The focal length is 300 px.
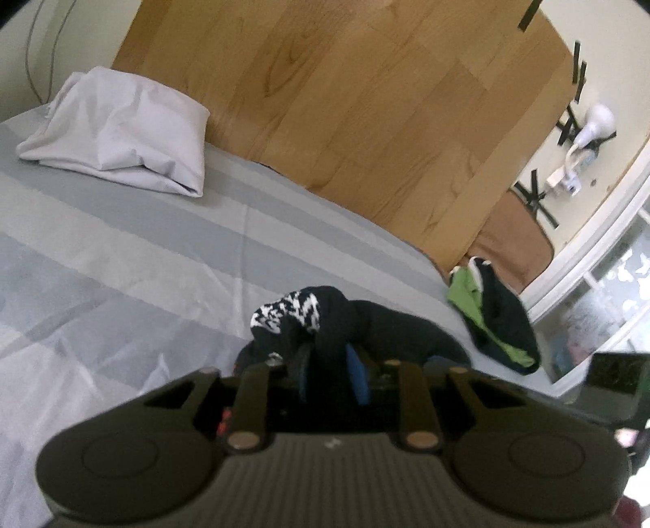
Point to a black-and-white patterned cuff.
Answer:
(303, 315)

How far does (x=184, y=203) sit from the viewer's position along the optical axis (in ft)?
0.850

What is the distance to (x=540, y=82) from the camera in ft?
1.270

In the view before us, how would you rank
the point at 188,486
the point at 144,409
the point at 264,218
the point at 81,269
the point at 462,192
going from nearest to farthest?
the point at 188,486 → the point at 144,409 → the point at 81,269 → the point at 264,218 → the point at 462,192

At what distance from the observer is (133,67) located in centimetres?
31.7

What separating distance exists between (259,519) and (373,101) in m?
0.508

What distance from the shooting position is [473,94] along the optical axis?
414 millimetres

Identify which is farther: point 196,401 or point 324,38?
point 324,38

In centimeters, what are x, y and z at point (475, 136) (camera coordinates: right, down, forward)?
(26.7, -26.1, 46.7)

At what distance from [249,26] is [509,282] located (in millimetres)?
815

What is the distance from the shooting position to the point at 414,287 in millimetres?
441

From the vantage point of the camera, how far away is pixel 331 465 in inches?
1.96

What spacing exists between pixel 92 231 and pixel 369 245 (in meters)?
0.370

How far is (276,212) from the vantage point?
35.4cm

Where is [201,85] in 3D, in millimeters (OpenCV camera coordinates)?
(-202, -300, 369)

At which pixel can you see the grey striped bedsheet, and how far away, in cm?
[122,252], 18.0 cm

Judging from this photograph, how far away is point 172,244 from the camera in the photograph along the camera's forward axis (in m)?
0.216

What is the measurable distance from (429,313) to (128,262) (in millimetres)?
369

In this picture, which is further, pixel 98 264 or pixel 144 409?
pixel 98 264
